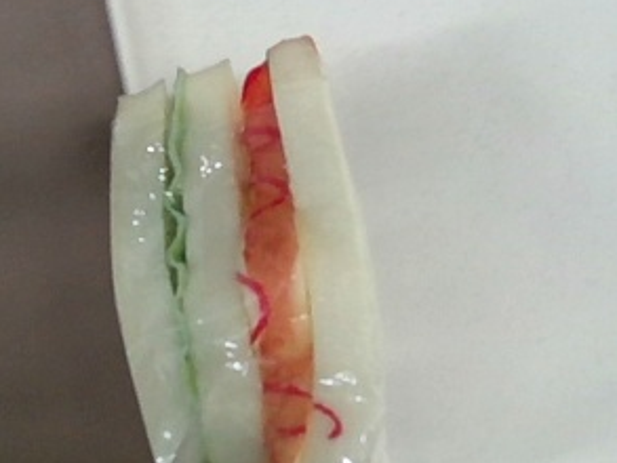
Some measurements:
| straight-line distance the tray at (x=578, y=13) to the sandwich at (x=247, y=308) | 17.3 centimetres |
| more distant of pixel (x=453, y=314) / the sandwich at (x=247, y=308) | pixel (x=453, y=314) |
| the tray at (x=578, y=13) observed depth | 24.5 centimetres |
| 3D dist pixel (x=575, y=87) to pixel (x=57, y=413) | 20.3 centimetres |
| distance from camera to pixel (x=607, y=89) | 25.1 centimetres |
